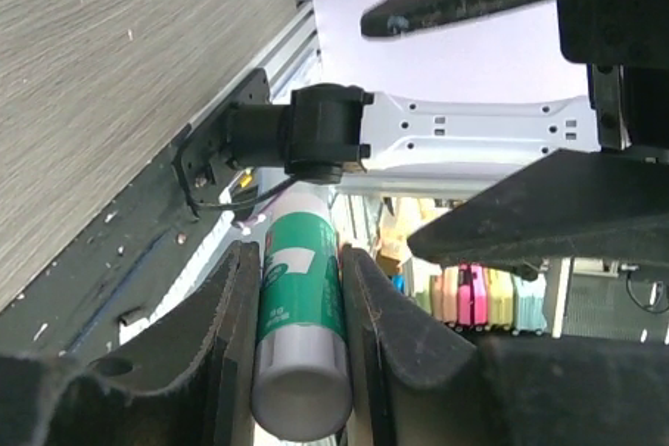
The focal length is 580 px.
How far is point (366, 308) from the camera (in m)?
0.096
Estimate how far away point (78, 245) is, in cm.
39.2
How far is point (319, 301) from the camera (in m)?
0.119
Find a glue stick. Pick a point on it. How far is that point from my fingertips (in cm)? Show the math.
Where the fingertips would meet: at (299, 249), depth ≈ 14.9 cm
Glue stick: at (301, 323), depth ≈ 11.1 cm
Forward = object depth - fingertip depth = 11.1 - 14.9 = -3.8 cm
Right of the fingertips ≈ 0.1 cm
Down from the fingertips ≈ 1.0 cm
Straight-line distance = √(forward² + right² + down²) = √((-3.8)² + 0.1² + 1.0²) = 3.9 cm
